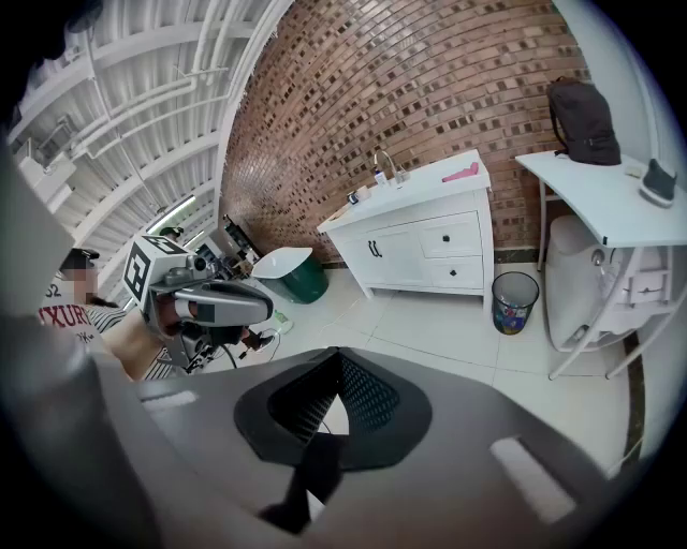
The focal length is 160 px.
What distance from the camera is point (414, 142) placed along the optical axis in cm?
83.6

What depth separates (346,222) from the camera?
97.5cm

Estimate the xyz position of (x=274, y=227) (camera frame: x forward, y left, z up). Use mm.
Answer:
(2803, 1256, 778)

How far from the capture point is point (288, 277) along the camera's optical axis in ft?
5.77

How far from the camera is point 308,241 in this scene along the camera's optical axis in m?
2.43

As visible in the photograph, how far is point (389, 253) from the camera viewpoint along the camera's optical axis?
38.99 inches

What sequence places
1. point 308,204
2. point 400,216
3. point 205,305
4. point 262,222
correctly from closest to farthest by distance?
point 205,305, point 400,216, point 308,204, point 262,222

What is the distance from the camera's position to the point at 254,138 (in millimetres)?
1528

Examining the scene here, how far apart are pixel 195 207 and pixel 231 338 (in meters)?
6.32

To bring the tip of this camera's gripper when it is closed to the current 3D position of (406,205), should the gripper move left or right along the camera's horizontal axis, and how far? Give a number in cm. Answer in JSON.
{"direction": "right", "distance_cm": 29.4}

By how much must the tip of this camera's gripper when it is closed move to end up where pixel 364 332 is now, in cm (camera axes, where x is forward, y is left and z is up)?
(110.1, -17.6, -43.6)

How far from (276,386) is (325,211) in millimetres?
1873

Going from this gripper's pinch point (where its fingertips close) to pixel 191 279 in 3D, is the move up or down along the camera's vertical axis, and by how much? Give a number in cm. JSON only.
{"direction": "up", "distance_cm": 4.1}

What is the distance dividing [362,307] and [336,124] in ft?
5.10

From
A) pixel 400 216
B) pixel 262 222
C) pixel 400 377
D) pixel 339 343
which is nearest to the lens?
pixel 400 377

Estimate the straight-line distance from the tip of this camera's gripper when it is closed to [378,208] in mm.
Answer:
782

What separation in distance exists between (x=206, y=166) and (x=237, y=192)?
118.0cm

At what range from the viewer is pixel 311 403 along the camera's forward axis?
0.07 metres

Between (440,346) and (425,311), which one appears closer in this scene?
(440,346)

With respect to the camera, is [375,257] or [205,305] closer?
[205,305]

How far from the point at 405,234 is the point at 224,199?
15.030ft

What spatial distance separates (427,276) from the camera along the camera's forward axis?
36.04 inches

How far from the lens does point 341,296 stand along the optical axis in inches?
69.60

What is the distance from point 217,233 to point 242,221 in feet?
11.30

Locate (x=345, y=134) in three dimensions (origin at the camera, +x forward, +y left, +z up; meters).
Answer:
(1.042, -0.019, 1.051)

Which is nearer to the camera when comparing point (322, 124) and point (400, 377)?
point (400, 377)

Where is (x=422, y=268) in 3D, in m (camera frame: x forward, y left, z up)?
(0.903, -0.471, 0.009)
